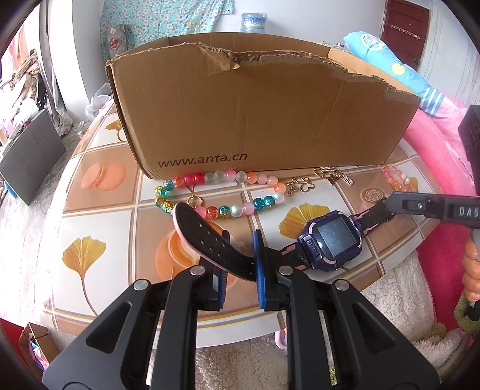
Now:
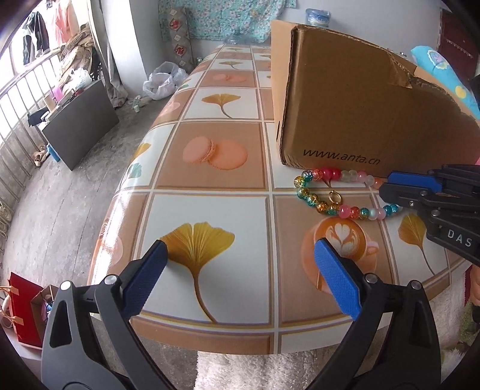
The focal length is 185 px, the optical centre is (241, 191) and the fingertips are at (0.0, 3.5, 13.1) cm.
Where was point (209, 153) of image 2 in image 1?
[98, 177]
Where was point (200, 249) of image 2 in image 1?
[85, 258]
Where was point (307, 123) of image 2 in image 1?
[147, 139]
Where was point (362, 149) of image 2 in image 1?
[217, 148]
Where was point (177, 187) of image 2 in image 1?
[74, 210]
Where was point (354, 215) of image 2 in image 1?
[210, 215]
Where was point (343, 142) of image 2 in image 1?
[191, 147]
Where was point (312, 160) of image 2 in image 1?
[172, 170]
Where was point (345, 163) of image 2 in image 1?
[207, 166]
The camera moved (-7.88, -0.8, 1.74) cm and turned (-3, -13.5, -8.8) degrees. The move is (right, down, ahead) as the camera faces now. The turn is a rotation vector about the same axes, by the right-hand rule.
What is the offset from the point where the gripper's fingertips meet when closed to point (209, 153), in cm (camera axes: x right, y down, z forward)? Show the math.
Match in image 1: (98, 177)
Lens distortion: too large to triangulate
Depth ≈ 16.8 cm
Right of the camera = (x - centre x) · depth / focal length = (209 - 241) · 16.8 / 185 = -2.9 cm
Down from the camera = (y - centre y) · depth / focal length = (153 - 191) · 16.8 / 185 = -3.5 cm
From the fingertips = (right, down, depth) - fingertips = (-2.9, -3.5, 16.8) - (0.0, 3.5, 13.1) = (-2.9, -7.0, 3.7) cm
If I closed now, would that point be between the fingertips? no
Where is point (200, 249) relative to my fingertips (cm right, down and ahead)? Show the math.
Match in image 1: (85, 258)
Lens distortion: too large to triangulate
Depth ≈ 11.6 cm
Right of the camera ≈ -2.7 cm
Down from the camera ≈ 3.8 cm
From the fingertips = (right, down, depth) - fingertips = (-2.7, 3.8, 11.6) - (0.0, 3.5, 13.1) = (-2.7, 0.3, -1.5) cm
If I closed now, would that point be between the fingertips? maybe
